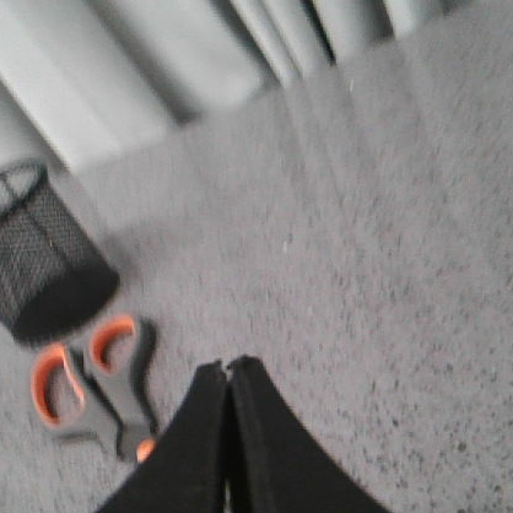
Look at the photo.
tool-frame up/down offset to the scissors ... 0.119 meters down
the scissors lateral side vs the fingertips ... Left
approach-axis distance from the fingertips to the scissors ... 0.160 meters
